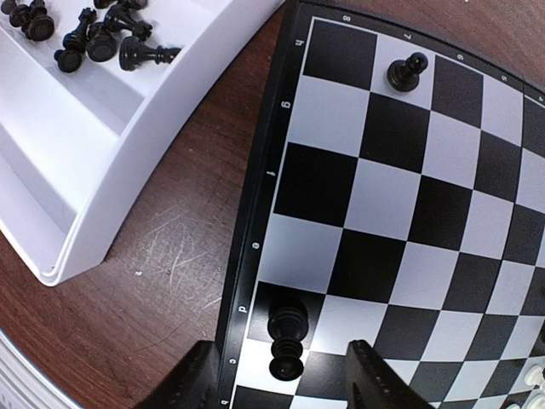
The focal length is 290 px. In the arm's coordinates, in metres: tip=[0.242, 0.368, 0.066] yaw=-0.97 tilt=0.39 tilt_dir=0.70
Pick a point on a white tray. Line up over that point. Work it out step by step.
White tray: at (86, 134)
Going straight down, the gripper lands at: (281, 357)
Error right in the picture ≈ -0.112 m
Error up in the picture ≈ 0.095 m
Picture right, in the arm's axes = (cos(yaw), sin(yaw)) = (cos(-0.97), sin(-0.97)) = (0.565, -0.825)
Picture up, in the arm's axes = (-sin(yaw), cos(yaw)) = (0.825, 0.565)
Move = error right * picture right + error up * picture up = -0.112 * (0.565, -0.825) + 0.095 * (0.825, 0.565) = (0.015, 0.146) m
Goal = tip + move = (0.242, 0.368) + (0.015, 0.146) = (0.257, 0.514) m
Distance to move = sqrt(0.015^2 + 0.146^2) = 0.147 m
Lined up to begin with (within 0.02 m)? 0.147 >= 0.02, so no
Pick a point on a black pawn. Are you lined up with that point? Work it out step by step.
Black pawn: at (404, 72)
Going straight down, the gripper lands at: (281, 357)
Error right in the picture ≈ 0.056 m
Error up in the picture ≈ 0.110 m
Picture right, in the arm's axes = (cos(yaw), sin(yaw)) = (cos(-0.97), sin(-0.97)) = (0.565, -0.825)
Picture up, in the arm's axes = (-sin(yaw), cos(yaw)) = (0.825, 0.565)
Move = error right * picture right + error up * picture up = 0.056 * (0.565, -0.825) + 0.110 * (0.825, 0.565) = (0.122, 0.016) m
Goal = tip + move = (0.242, 0.368) + (0.122, 0.016) = (0.364, 0.384) m
Distance to move = sqrt(0.122^2 + 0.016^2) = 0.123 m
Lined up (within 0.02 m)? 0.123 >= 0.02, so no
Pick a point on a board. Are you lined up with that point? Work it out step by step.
Board: at (392, 213)
Going straight down, the gripper lands at: (281, 357)
Error right in the picture ≈ 0.049 m
Error up in the picture ≈ 0.047 m
Picture right, in the arm's axes = (cos(yaw), sin(yaw)) = (cos(-0.97), sin(-0.97)) = (0.565, -0.825)
Picture up, in the arm's axes = (-sin(yaw), cos(yaw)) = (0.825, 0.565)
Move = error right * picture right + error up * picture up = 0.049 * (0.565, -0.825) + 0.047 * (0.825, 0.565) = (0.066, -0.014) m
Goal = tip + move = (0.242, 0.368) + (0.066, -0.014) = (0.308, 0.354) m
Distance to move = sqrt(0.066^2 + (-0.014)^2) = 0.067 m
Lined up (within 0.02 m)? 0.067 >= 0.02, so no
